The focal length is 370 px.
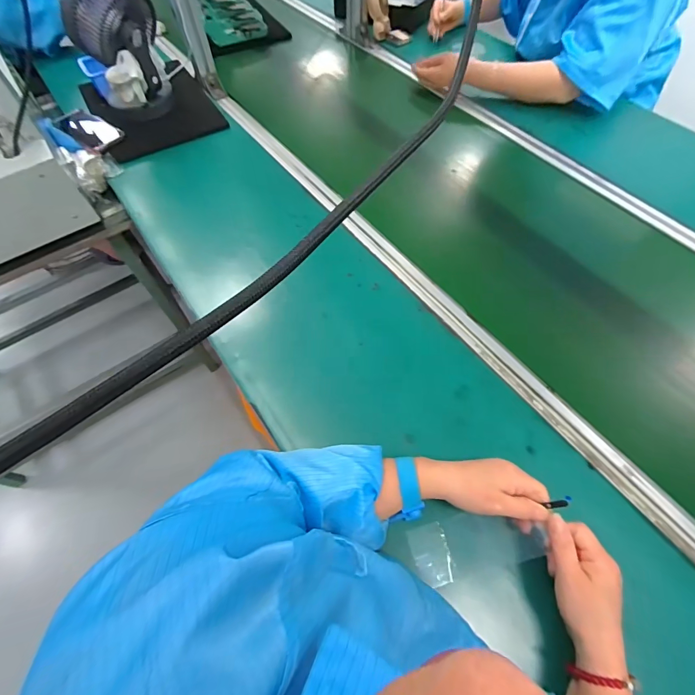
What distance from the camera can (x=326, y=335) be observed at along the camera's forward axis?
566 mm

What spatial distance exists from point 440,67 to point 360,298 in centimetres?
67.9

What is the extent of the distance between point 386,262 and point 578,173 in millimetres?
466

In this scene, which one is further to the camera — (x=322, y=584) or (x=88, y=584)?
(x=322, y=584)

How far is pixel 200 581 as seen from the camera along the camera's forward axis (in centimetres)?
17.2

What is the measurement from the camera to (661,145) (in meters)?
0.90

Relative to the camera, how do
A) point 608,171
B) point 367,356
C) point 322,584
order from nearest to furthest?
point 322,584, point 367,356, point 608,171

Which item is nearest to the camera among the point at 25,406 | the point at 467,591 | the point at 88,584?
the point at 88,584

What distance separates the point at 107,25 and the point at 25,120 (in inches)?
11.87

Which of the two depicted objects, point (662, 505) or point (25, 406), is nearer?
point (662, 505)

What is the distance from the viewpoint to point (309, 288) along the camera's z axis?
60.9 cm

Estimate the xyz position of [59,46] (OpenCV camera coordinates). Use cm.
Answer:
(-83.5, -87.1, 105.8)

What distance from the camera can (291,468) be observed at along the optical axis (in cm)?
37.0

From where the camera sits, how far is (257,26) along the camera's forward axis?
3.505 ft

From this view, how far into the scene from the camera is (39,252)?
0.84m

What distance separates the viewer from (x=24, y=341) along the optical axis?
4.374 ft

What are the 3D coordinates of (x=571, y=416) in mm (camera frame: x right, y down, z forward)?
(293, 91, 478)

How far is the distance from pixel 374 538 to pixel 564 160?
2.624 feet

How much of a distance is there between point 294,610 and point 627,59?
112.4 cm

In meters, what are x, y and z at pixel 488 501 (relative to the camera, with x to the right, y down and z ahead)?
(0.144, 0.158, 0.374)

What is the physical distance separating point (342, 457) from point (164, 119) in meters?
0.87

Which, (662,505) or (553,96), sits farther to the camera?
(553,96)

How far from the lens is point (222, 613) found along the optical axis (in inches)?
6.42
